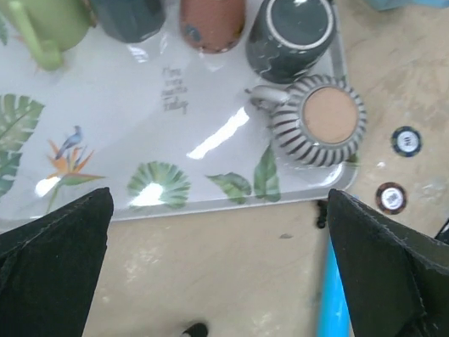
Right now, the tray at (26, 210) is 13.9 inches from the gripper tips.
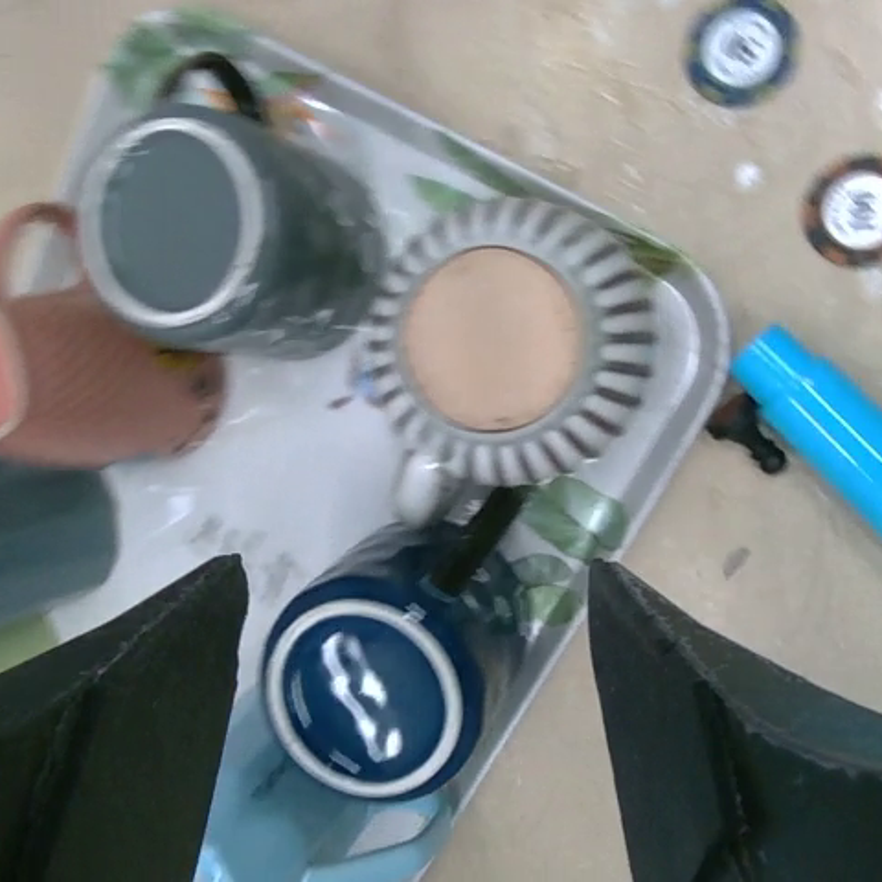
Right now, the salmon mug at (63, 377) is 7.9 inches from the gripper tips.
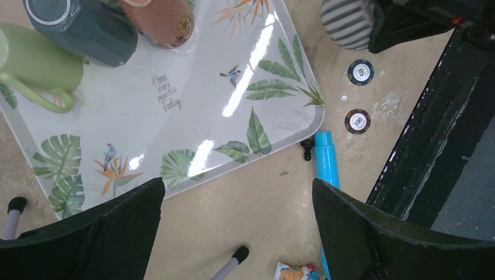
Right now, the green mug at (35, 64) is 12.7 inches from the gripper tips.
